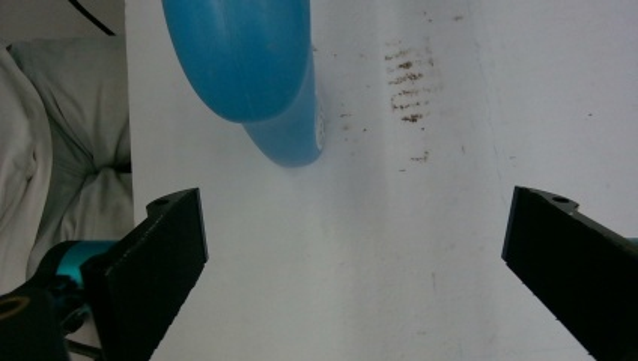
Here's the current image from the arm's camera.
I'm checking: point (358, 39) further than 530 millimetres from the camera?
No.
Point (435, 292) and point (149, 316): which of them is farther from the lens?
Point (435, 292).
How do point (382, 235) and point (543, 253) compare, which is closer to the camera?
Point (543, 253).
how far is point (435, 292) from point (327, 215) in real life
103 millimetres.
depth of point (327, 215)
264 millimetres.
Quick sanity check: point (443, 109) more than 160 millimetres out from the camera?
Yes.
